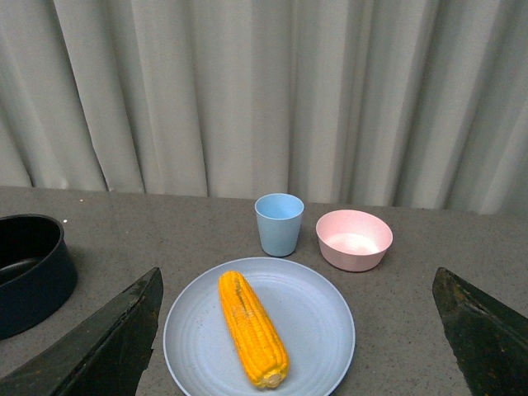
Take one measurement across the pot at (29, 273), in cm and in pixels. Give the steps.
Real size ~ 16.0 cm
Edges: (39, 214), (39, 322)
Size in pixels = 322 - 214 = 108 px
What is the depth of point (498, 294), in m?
0.466
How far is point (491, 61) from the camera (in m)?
0.539
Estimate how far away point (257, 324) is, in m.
0.360
